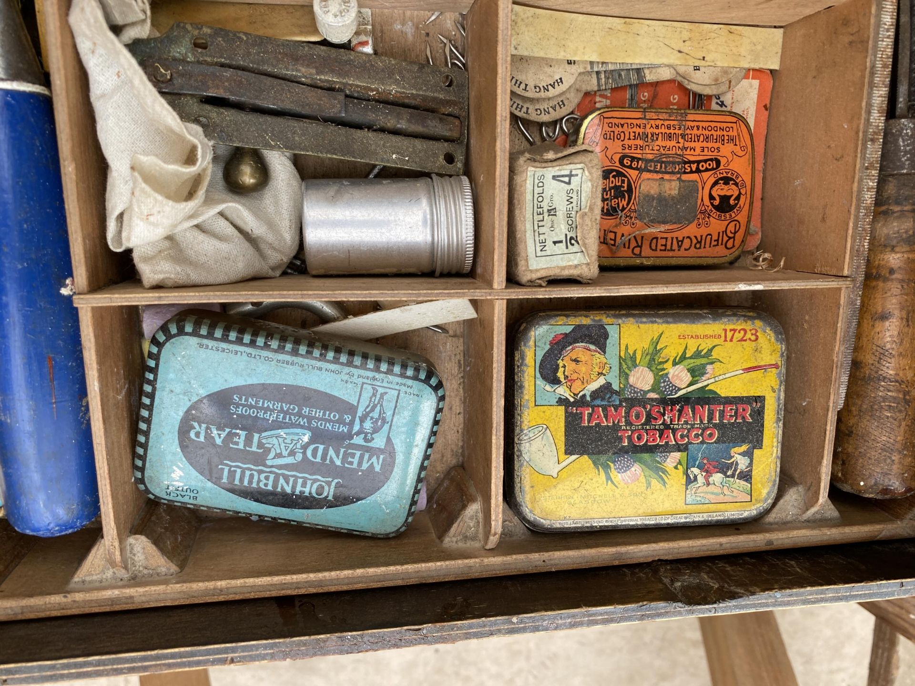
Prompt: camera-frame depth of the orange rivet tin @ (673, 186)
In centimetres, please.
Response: 30.1 cm

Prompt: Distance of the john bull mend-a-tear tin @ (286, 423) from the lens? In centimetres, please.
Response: 26.9 cm

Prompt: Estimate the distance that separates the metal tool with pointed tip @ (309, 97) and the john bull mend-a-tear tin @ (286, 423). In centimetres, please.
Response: 10.5 cm

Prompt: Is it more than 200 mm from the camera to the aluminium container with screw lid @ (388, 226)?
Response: yep

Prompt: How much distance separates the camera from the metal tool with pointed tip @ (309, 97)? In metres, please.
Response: 0.262 m

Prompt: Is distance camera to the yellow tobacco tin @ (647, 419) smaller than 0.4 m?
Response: yep

